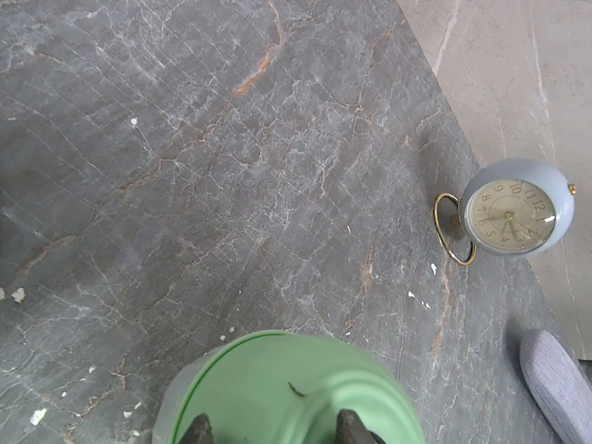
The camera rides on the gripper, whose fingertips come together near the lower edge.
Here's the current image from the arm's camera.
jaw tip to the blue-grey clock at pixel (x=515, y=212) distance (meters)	0.31
